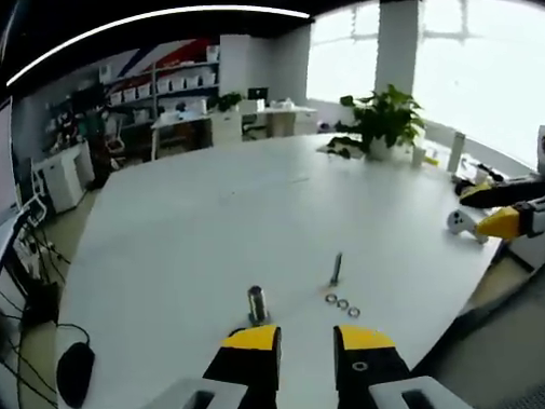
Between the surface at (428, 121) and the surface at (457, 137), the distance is 1.60m.
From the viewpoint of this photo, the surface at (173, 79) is 4.48m away.
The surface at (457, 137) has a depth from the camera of 0.85m.
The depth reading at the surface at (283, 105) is 3.56m.
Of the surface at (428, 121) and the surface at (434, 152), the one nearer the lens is the surface at (434, 152).
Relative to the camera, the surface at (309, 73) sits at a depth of 4.05m.
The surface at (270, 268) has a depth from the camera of 0.39m.
